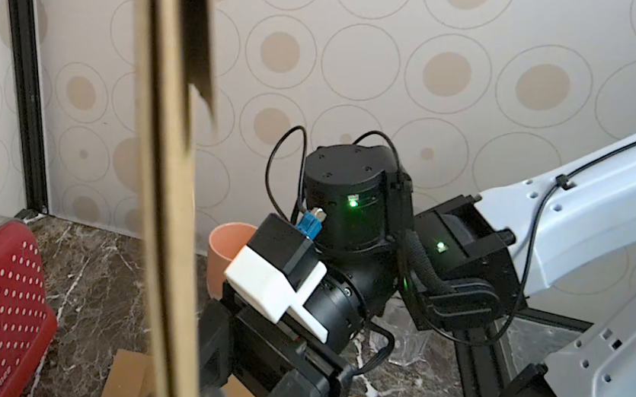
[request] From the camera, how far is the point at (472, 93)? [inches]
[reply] approx. 29.5 in
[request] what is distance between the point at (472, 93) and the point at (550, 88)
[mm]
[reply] approx. 87 mm
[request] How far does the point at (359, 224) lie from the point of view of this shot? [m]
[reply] approx. 0.373 m
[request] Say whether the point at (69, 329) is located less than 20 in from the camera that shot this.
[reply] nope
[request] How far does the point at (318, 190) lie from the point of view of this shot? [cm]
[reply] approx. 36.6 cm
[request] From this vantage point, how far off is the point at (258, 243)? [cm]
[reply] approx. 29.8 cm
